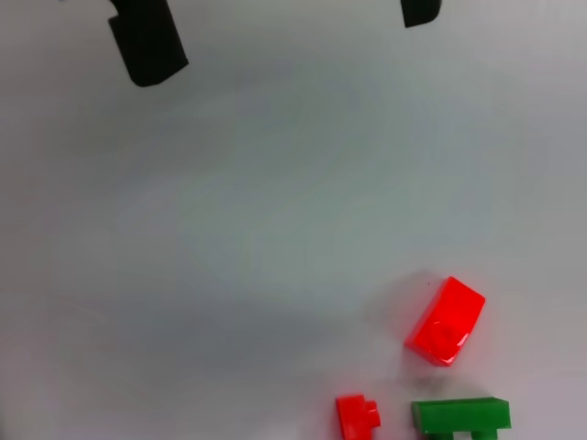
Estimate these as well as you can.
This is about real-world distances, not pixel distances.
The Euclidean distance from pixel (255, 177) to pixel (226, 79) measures 2 inches.
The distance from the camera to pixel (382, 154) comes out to 9 inches.
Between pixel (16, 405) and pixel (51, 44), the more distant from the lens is pixel (51, 44).
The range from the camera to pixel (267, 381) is 8 inches.
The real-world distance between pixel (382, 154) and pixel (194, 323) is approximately 4 inches.
